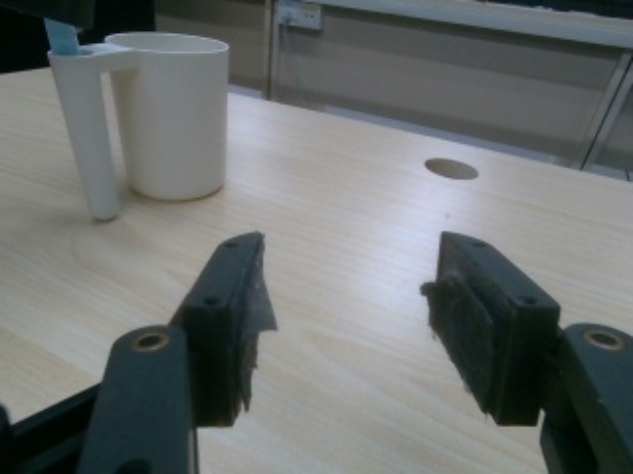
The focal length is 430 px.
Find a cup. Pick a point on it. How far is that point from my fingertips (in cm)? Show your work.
Where the fingertips would meet: pixel (345, 262), depth: about 11.2 cm
Cup: pixel (165, 68), depth: about 24.3 cm
Ahead = object depth - fingertip depth = 24.3 - 11.2 = 13.1 cm
Right of the fingertips: about -9.2 cm
Down from the fingertips: about -10.2 cm
Straight-line distance = sqrt(ahead^2 + right^2 + down^2) = sqrt(13.1^2 + (-9.2)^2 + (-10.2)^2) = 19.0 cm
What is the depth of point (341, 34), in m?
1.532
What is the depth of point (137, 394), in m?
0.055
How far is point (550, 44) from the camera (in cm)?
132.1
